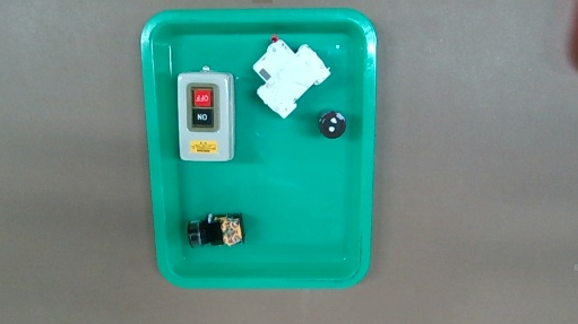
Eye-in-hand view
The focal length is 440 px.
Operator: Am I right that the green tray is wider than 5 inches? Answer yes or no.
Robot: yes
